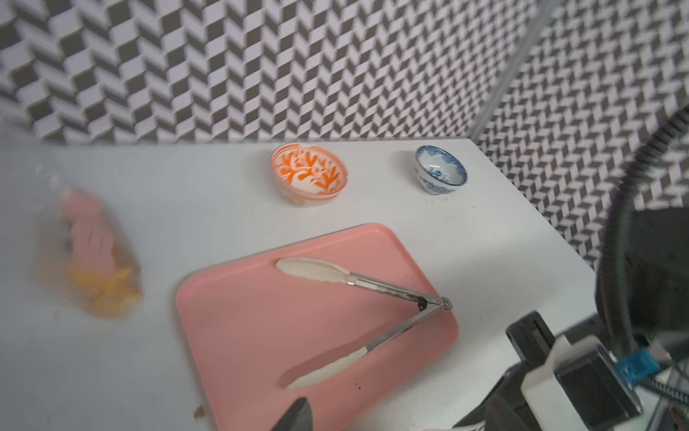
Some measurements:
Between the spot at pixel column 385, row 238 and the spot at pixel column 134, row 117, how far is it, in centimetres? about 41.8 cm
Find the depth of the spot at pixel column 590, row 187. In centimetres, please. about 63.5 cm
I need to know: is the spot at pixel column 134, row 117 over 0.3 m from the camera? yes
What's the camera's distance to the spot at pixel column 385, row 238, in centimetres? about 49.8 cm
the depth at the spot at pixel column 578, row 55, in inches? about 25.0 in
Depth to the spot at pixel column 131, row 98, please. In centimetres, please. about 48.2 cm
